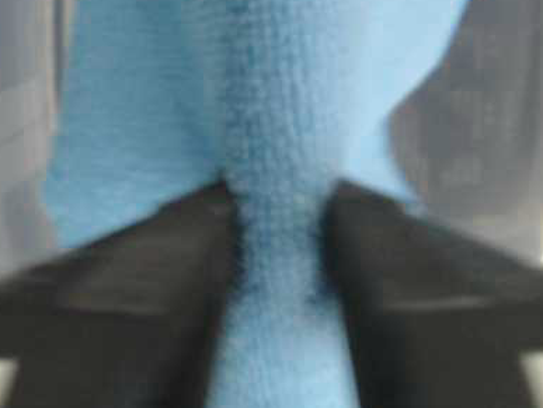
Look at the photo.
Find the depth of the point at (x=10, y=94). Use millimeters.
293 mm
What distance is there between the point at (x=27, y=96) and the point at (x=10, y=94) in millimeters?
6 mm
What's the distance to the point at (x=518, y=100) from the camera position in millimeters?
302 mm
I need to know: is the point at (x=519, y=118) over 200 mm from the camera? Return a boolean.
true
For this image, determine the depth of the point at (x=44, y=6). Use millimeters.
288 mm
